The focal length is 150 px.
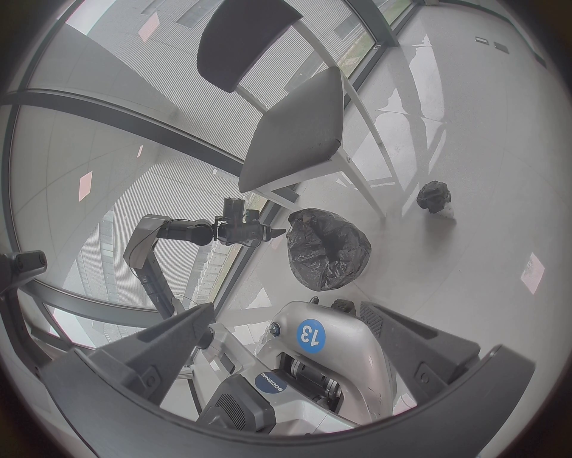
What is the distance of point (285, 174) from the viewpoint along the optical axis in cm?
34.4

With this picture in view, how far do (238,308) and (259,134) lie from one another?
1.173m

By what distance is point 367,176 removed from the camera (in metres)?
0.619

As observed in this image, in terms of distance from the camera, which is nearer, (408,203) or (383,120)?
(408,203)

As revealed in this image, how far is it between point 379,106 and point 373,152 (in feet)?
1.048

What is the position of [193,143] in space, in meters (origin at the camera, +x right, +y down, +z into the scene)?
(-0.384, -0.361, 0.534)

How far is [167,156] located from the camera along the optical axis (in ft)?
1.984

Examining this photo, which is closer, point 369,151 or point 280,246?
point 369,151

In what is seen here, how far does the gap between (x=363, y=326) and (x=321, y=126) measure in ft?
1.618

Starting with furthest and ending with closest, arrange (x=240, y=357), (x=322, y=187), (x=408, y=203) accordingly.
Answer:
(x=322, y=187)
(x=408, y=203)
(x=240, y=357)

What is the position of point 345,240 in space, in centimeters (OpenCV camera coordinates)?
(19.6, 3.4, 47.7)

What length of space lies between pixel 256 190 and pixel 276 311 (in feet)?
2.256

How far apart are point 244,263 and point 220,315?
2.262 feet

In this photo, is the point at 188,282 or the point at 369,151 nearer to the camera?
the point at 369,151

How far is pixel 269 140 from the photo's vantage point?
0.417 metres

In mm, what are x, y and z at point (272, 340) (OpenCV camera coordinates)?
(-41, 378, 451)

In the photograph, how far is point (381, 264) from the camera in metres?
0.504

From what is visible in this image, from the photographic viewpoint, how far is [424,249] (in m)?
0.403

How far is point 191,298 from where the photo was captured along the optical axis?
116.1 cm

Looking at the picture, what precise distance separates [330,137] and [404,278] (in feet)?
1.658

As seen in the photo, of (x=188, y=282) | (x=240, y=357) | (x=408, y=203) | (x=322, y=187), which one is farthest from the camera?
(x=188, y=282)

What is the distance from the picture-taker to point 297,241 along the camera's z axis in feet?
1.712

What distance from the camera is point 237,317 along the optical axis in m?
1.094
